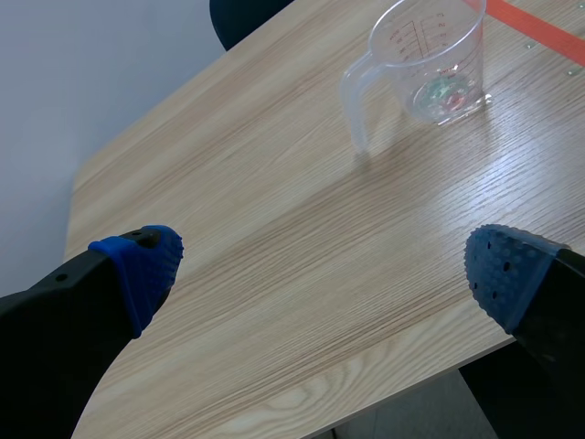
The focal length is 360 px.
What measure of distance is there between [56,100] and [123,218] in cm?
30.9

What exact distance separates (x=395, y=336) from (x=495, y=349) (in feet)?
0.220

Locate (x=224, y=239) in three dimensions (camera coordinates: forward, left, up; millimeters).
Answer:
(405, 80, -14)

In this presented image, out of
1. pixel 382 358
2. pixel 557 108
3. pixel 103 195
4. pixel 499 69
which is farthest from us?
pixel 103 195

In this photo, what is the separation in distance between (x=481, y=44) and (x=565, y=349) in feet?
0.951

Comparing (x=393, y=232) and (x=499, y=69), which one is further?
(x=499, y=69)

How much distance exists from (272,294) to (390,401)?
0.137m

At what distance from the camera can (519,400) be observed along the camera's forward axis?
393mm

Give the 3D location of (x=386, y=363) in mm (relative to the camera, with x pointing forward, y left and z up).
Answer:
(264, -67, -101)

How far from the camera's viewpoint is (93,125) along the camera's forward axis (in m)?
0.700

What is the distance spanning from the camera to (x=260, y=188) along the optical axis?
41.7 centimetres

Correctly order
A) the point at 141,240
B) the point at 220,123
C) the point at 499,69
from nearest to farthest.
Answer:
the point at 141,240 < the point at 499,69 < the point at 220,123

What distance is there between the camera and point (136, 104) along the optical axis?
0.773m

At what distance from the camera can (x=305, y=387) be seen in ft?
0.932

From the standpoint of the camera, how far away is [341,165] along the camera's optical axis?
374mm

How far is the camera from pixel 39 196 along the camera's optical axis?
62.9 centimetres

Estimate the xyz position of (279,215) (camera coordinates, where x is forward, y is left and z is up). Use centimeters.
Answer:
(38.3, 1.7, 1.2)

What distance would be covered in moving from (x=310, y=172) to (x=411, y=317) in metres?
0.190

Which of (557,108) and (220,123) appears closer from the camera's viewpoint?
(557,108)

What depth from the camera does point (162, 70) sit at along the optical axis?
816 mm

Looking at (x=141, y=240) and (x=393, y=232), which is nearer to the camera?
(x=141, y=240)

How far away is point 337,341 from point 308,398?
1.92 inches

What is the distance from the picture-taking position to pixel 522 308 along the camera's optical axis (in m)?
0.085
